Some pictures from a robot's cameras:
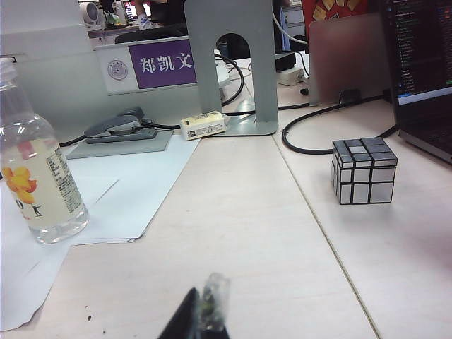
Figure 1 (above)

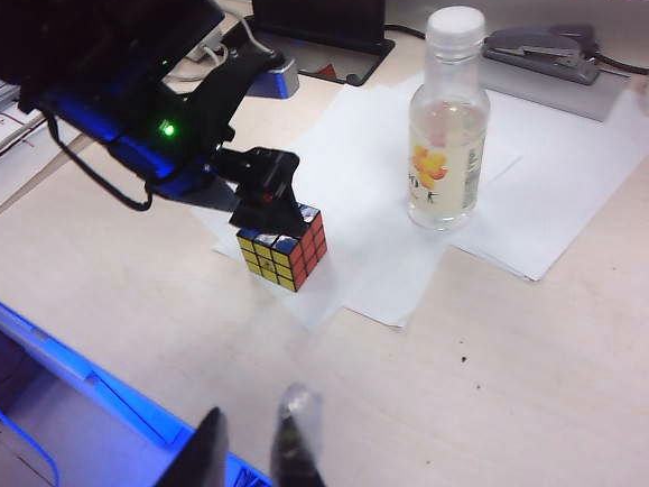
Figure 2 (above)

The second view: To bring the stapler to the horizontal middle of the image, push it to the left.
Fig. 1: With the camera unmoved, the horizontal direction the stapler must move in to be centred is right.
